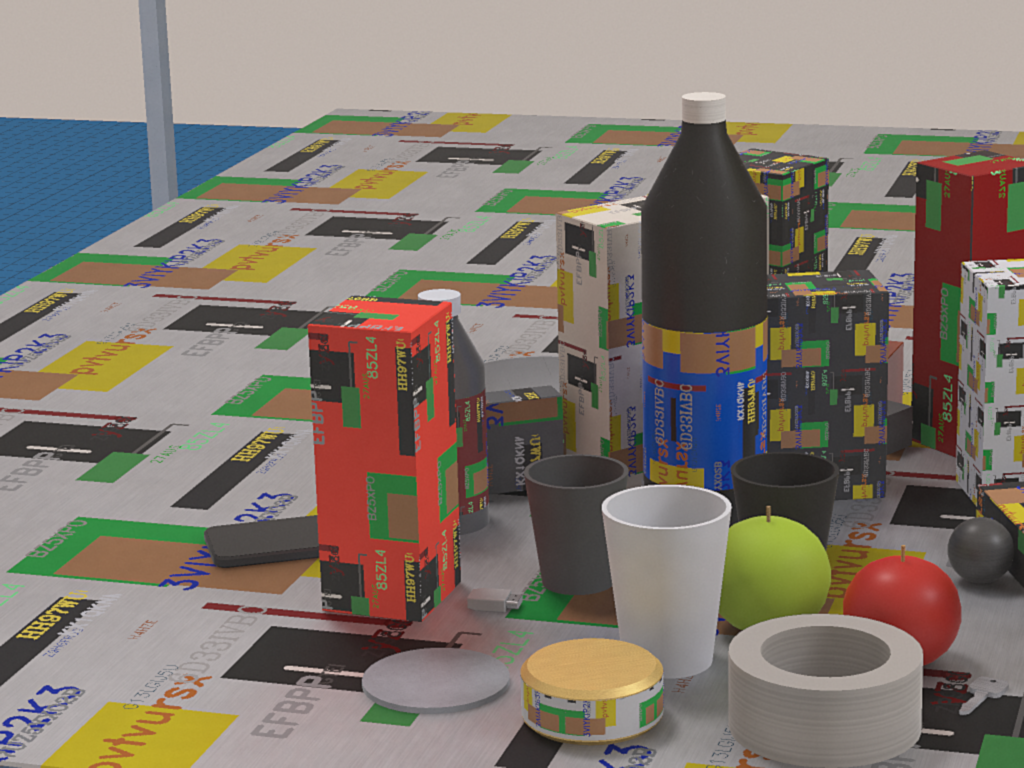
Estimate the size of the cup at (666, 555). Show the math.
Real span ~ 12.3 cm
Edges: (666, 485), (666, 678)
Span in pixels = 678 - 485 = 193 px
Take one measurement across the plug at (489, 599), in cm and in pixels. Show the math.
Real span ~ 3.6 cm
Edges: (467, 598), (521, 601)
Span in pixels = sqrt((521 - 467)**2 + (601 - 598)**2) = 54 px
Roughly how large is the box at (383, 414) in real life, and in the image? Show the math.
Real span ~ 21.2 cm
Edges: (379, 297), (390, 618)
Span in pixels = sqrt((390 - 379)**2 + (618 - 297)**2) = 321 px
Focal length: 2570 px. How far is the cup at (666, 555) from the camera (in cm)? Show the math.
Depth = focal length * real span / span in pixels = 2570 * 12.3 / 193 = 163.8 cm
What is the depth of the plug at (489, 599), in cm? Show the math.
Depth = focal length * real span / span in pixels = 2570 * 3.6 / 54 = 171.3 cm
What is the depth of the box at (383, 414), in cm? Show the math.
Depth = focal length * real span / span in pixels = 2570 * 21.2 / 321 = 169.7 cm
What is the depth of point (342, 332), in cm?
164.7
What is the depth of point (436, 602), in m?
1.713
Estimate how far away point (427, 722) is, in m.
1.542
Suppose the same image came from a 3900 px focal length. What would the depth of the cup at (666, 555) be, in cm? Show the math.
Depth = focal length * real span / span in pixels = 3900 * 12.3 / 193 = 248.5 cm
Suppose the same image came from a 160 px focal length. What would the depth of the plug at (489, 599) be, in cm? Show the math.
Depth = focal length * real span / span in pixels = 160 * 3.6 / 54 = 10.7 cm
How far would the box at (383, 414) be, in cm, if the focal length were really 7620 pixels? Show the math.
Depth = focal length * real span / span in pixels = 7620 * 21.2 / 321 = 503.3 cm
